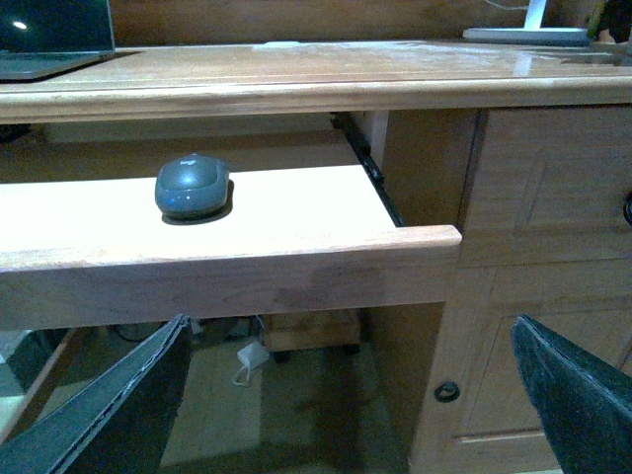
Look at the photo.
the mouse located at (x=192, y=183) breadth: 6 cm
the mouse located at (x=192, y=183) distance to camera: 30 cm
